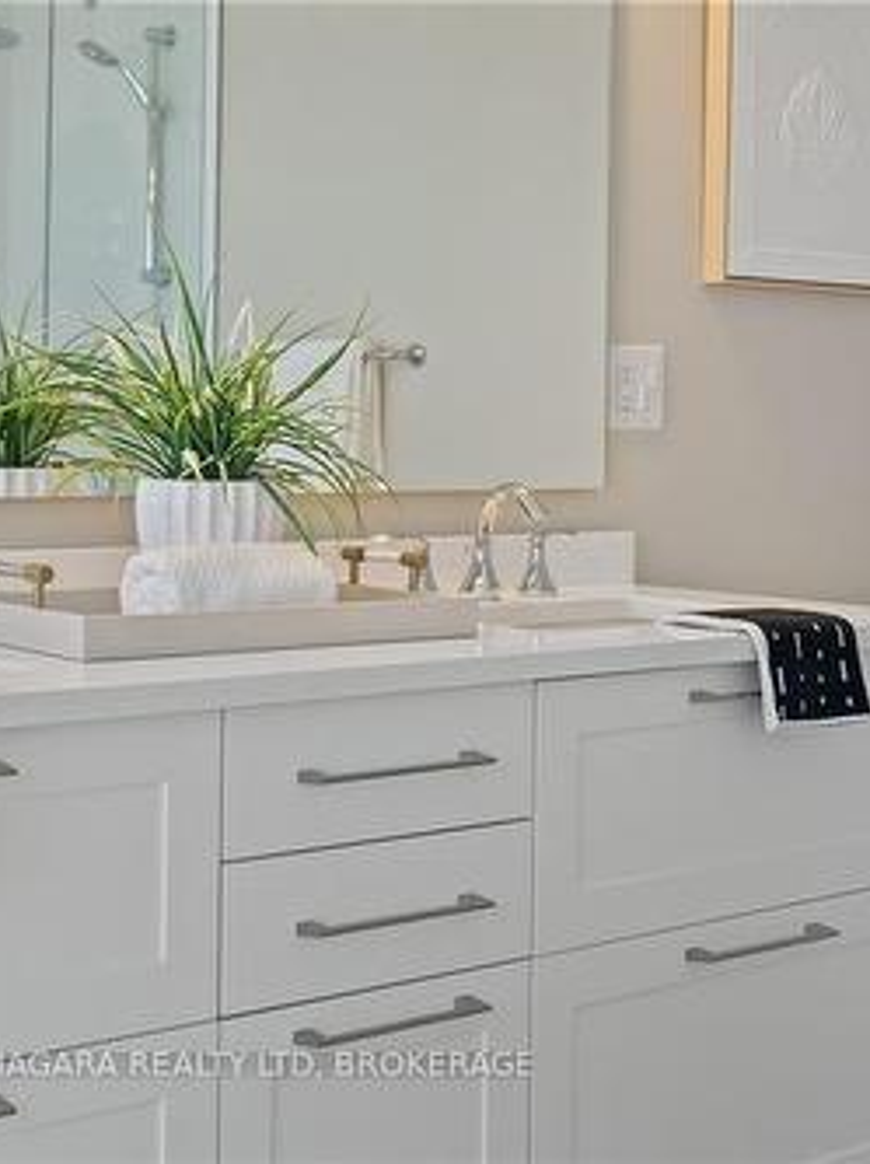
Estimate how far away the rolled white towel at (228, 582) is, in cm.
203.3
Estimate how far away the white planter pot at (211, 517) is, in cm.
219.9
